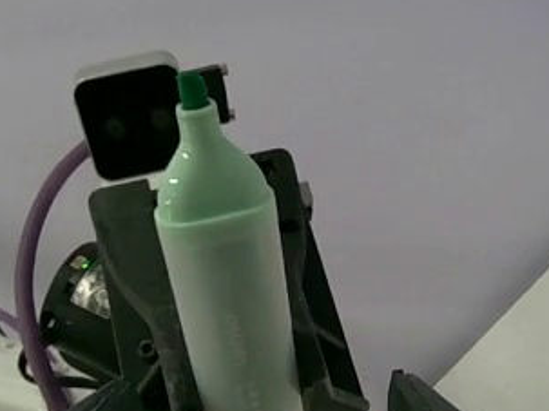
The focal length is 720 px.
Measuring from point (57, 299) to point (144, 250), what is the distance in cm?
12.7

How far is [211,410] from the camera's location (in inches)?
6.62

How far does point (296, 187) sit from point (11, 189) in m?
0.525

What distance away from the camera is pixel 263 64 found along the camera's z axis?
2.310ft

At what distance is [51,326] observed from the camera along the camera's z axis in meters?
0.339

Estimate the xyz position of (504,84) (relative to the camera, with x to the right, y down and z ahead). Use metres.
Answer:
(0.220, -0.115, 0.699)

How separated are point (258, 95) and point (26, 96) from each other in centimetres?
21.8

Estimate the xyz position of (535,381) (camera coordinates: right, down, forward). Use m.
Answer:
(0.216, 0.145, 0.574)

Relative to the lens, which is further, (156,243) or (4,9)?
(4,9)

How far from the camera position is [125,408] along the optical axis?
0.133 metres

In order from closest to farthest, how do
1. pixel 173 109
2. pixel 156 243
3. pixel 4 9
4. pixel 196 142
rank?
pixel 196 142
pixel 156 243
pixel 173 109
pixel 4 9

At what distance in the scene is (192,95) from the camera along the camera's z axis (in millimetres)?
144

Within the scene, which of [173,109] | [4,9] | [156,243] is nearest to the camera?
[156,243]

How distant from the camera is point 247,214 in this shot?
0.145m

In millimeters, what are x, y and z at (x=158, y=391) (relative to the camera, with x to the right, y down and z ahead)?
(-37, 59, 222)

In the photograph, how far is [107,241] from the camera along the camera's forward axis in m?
0.238

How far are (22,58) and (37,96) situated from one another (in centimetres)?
3.6

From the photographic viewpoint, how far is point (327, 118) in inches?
28.04

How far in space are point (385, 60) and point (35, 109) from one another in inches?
13.12

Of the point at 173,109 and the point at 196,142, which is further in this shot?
the point at 173,109

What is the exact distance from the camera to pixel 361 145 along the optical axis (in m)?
0.717

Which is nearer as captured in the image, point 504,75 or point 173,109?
point 173,109

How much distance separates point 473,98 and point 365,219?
15.7 centimetres
